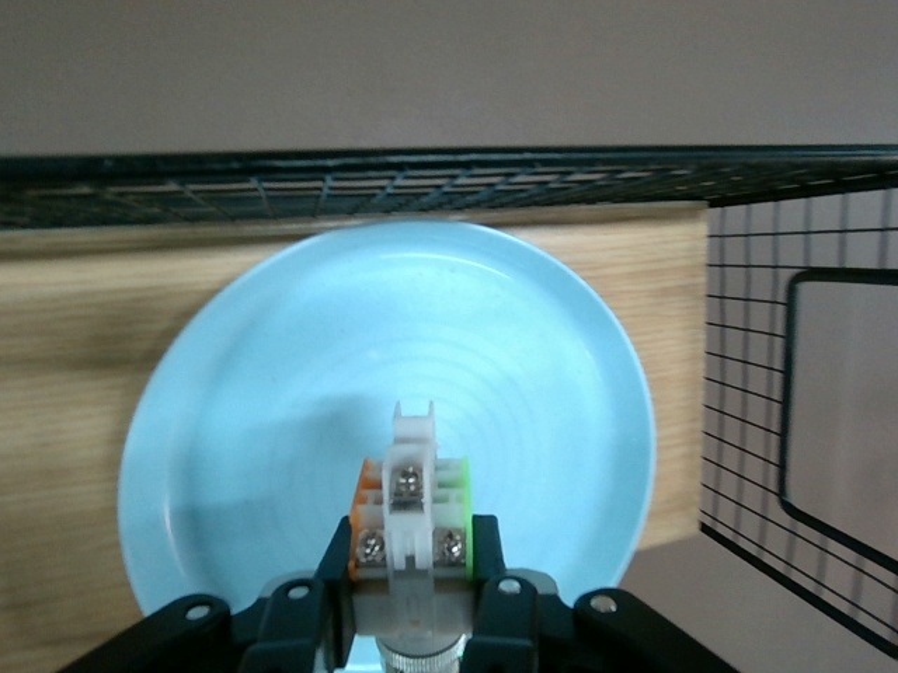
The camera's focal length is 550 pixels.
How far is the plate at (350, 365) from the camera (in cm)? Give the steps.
Physical size ≈ 19.6 cm
Opposite edges: (132, 421), (651, 407)
Size in the image = √((651 - 132)² + (421 - 407)²) = 519 px
Distance from the camera = focal length · physical size / size in the image = 550 · 19.6 / 519 = 20.8 cm
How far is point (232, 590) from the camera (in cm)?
19.9
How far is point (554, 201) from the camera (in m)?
0.21
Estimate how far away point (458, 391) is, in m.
0.22
